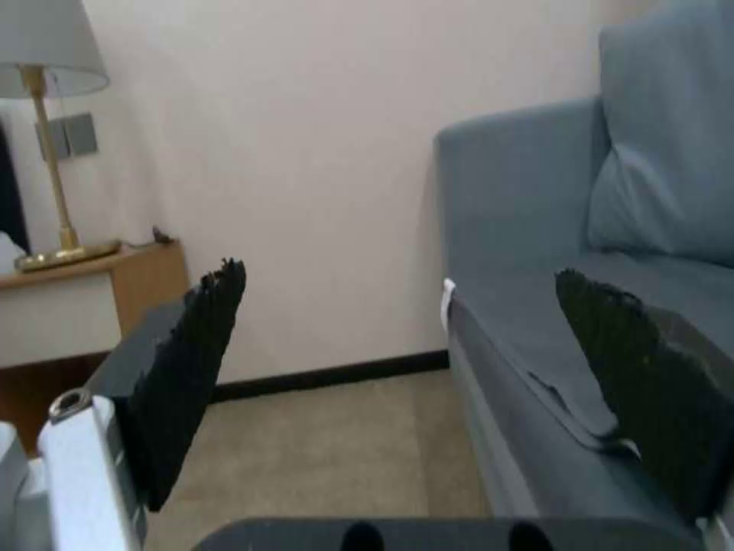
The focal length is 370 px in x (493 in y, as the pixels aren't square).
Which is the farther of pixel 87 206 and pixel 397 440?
pixel 87 206

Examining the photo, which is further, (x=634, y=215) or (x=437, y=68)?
(x=437, y=68)

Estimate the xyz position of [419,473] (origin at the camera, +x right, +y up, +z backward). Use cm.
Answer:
(11.8, -34.1, -86.1)

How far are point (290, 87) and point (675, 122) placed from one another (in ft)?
3.16

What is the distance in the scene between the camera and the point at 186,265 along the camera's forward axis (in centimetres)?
121.7

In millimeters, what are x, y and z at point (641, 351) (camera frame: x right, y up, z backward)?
(64, -13, -87)

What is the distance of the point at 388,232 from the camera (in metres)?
1.20

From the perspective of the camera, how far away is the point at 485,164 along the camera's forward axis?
1.01 metres

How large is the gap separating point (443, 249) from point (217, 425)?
2.631ft

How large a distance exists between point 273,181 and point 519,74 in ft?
2.60

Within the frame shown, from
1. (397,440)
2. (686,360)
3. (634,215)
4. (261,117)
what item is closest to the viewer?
(686,360)

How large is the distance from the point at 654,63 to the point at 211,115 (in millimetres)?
1159

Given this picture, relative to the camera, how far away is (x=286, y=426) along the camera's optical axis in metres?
1.10

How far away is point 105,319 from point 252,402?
1.589ft

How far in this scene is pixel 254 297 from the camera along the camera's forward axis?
4.070ft

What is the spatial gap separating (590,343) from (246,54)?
123.3 cm

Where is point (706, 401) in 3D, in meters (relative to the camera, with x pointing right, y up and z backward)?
(0.065, -0.018, -0.072)

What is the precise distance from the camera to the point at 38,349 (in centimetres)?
91.2

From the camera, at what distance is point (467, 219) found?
40.41 inches

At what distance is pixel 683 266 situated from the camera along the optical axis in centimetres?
67.7

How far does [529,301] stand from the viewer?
66.3 centimetres

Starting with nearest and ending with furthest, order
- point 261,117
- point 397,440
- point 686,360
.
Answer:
1. point 686,360
2. point 397,440
3. point 261,117

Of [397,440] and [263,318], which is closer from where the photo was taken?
[397,440]
